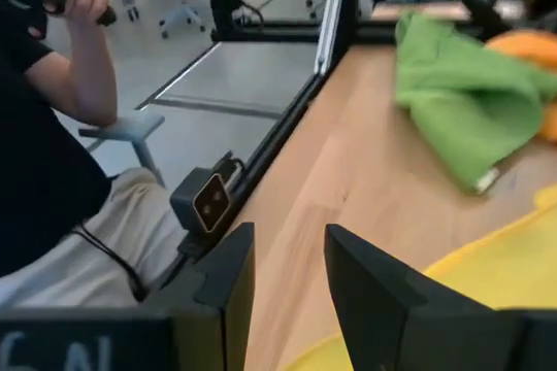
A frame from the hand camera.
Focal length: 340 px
Prompt: From which side should air be blown at the yellow towel near [522, 268] to move it away from the photo's middle, left or right?
Response: left

Prompt: Would the part of the green towel near [473, 93] be in the half of this photo touching the neighbouring image if the neighbour went on the right?
Response: yes

